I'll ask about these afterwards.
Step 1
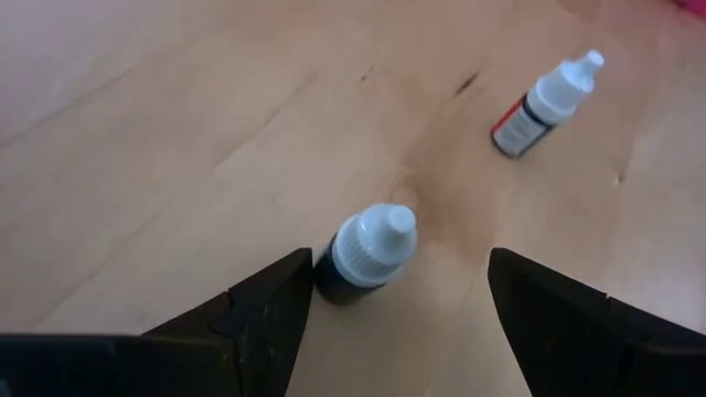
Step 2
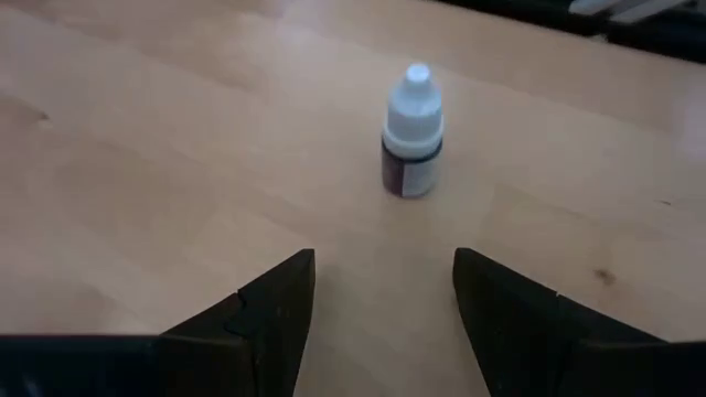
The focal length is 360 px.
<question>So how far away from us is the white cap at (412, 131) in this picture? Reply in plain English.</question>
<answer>About 100 millimeters from the camera.</answer>
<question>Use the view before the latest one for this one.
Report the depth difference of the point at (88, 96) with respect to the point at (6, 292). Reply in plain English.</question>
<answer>The gap is 26 millimeters.</answer>
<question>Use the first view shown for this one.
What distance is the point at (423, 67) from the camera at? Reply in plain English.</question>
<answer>That's 162 millimeters.</answer>
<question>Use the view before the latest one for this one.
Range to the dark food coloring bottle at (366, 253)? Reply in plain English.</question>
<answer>Roughly 81 millimeters from the viewpoint.</answer>
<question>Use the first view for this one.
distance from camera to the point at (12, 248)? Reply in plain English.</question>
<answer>Roughly 89 millimeters from the viewpoint.</answer>
